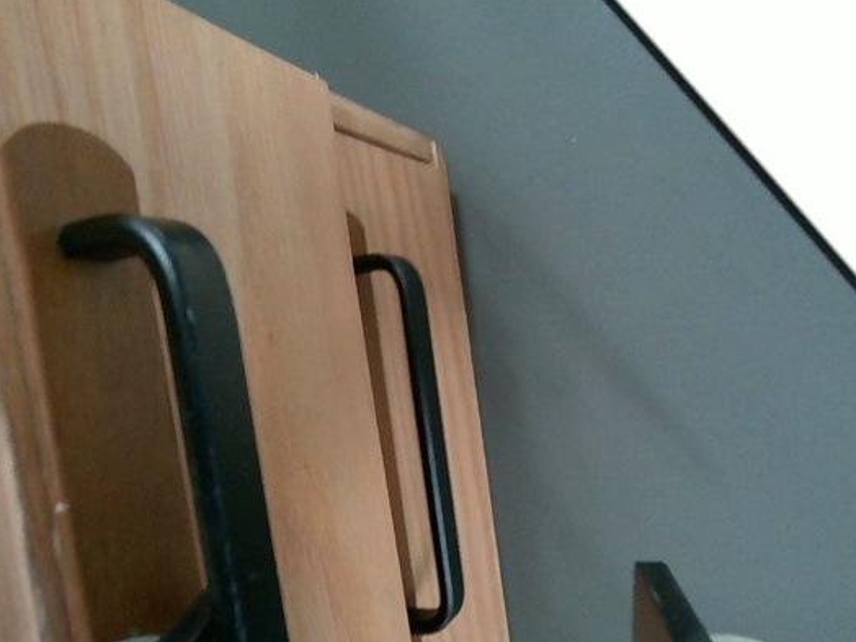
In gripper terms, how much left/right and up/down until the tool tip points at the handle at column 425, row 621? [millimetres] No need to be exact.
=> Left by 15 mm, down by 78 mm
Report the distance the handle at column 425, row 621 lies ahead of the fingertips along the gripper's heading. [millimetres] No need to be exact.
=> 112 mm
